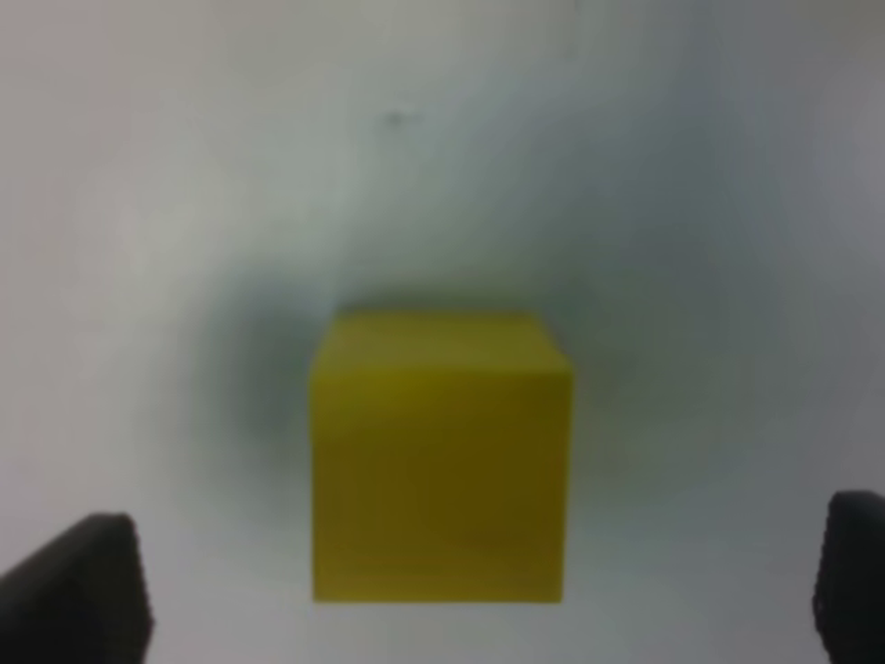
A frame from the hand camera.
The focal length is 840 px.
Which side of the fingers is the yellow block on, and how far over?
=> 3 mm left, approximately.
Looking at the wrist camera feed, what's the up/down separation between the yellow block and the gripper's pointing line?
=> 14 mm up relative to the gripper axis.
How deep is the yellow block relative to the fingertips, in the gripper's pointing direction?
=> Looks like 14 mm.
